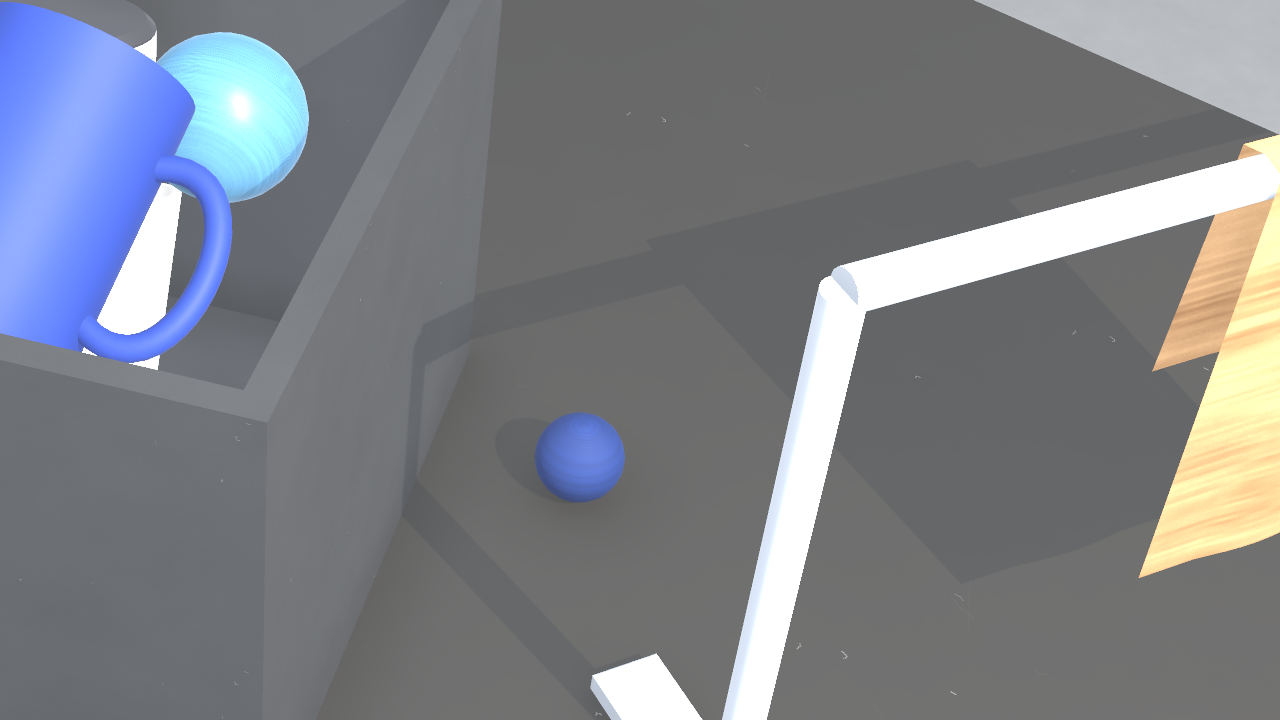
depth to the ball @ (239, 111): 85.6 cm
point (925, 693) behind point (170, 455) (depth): 22.5 cm
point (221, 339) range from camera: 105.0 cm
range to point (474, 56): 90.7 cm
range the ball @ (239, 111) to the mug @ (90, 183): 10.1 cm
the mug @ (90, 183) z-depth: 76.7 cm
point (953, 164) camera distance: 123.4 cm
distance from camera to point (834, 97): 127.0 cm
